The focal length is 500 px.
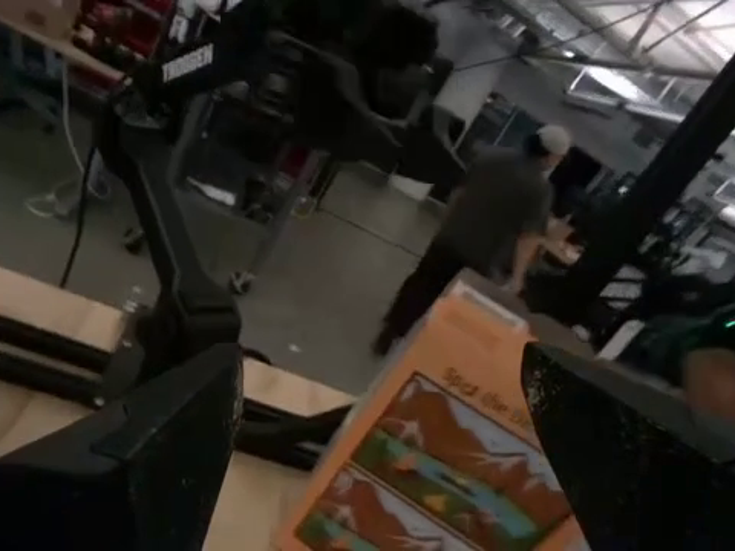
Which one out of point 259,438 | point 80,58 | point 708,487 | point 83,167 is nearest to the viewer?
point 708,487

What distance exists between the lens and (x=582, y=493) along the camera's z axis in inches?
3.43

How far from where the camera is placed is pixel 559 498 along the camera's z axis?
40.1 cm

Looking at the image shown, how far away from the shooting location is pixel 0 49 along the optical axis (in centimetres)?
302.0

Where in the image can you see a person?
(481,230)

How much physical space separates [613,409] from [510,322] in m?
0.313

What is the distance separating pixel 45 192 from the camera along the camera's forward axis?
251.4cm

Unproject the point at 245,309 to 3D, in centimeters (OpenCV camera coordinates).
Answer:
(-64.8, 18.2, 260.7)

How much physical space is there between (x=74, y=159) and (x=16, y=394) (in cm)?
303.6

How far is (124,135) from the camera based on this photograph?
1.867ft

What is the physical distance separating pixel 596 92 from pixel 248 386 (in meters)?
5.037

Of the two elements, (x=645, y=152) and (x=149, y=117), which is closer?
(x=149, y=117)

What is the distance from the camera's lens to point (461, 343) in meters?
0.390

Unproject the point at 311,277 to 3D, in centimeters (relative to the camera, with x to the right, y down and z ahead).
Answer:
(-38.5, 1.5, 338.0)

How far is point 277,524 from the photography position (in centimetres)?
51.8

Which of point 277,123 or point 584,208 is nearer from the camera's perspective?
point 277,123

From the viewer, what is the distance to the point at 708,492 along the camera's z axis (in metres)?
0.062
